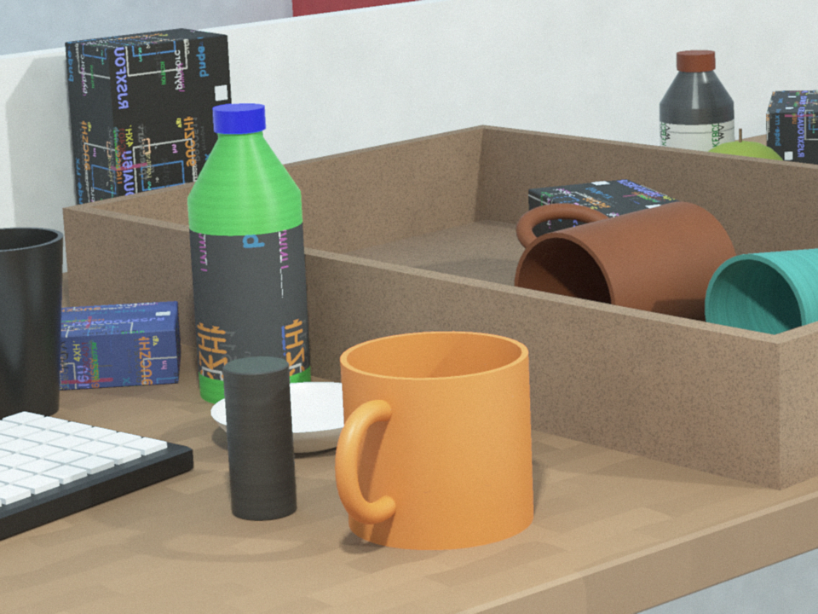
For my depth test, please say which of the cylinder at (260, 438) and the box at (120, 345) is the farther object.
the box
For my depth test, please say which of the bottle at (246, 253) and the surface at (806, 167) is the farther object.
the surface at (806, 167)
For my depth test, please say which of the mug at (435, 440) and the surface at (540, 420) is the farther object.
the surface at (540, 420)
